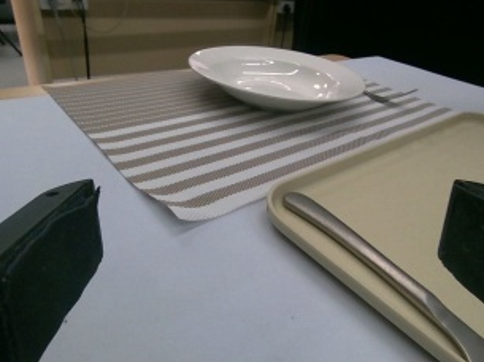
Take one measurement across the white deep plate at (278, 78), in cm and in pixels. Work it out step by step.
Actual span: about 19.1 cm
Edges: (196, 71), (363, 87)
Span in pixels = sqrt((363 - 196)^2 + (87 - 71)^2) = 168 px
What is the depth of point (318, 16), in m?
1.535
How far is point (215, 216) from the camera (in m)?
0.227
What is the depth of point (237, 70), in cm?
46.1
